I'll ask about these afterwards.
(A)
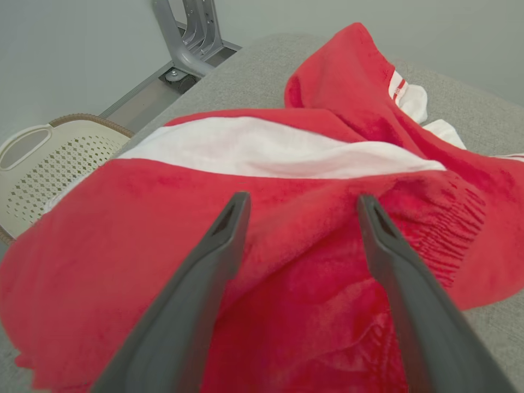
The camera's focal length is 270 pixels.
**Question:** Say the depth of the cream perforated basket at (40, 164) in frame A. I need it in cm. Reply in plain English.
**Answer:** It's about 52.4cm away.

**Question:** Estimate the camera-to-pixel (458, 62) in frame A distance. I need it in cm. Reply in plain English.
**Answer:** The depth is 43.6cm.

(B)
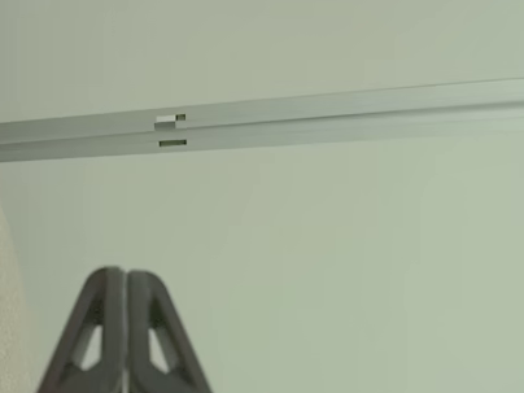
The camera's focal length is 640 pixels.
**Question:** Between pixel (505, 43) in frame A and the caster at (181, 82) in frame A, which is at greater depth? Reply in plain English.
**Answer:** The caster at (181, 82) in frame A, I'd say.

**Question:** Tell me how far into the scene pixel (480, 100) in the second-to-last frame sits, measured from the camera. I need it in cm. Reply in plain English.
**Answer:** It's 21.6cm away.

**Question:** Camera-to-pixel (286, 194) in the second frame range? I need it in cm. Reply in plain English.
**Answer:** The camera is 82.7cm from pixel (286, 194) in the second frame.

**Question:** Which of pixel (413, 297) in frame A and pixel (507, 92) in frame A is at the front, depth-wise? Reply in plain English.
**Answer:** I'd say pixel (413, 297) in frame A.

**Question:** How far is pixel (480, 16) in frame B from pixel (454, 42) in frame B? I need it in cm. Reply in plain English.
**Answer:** That's roughly 3.3cm.

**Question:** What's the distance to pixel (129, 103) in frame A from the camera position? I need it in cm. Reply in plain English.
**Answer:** It's 73.0cm away.

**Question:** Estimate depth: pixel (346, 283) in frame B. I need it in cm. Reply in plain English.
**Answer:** Estimated at 91.7cm.

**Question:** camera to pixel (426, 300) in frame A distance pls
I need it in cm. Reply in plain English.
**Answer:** 6.2cm, roughly.

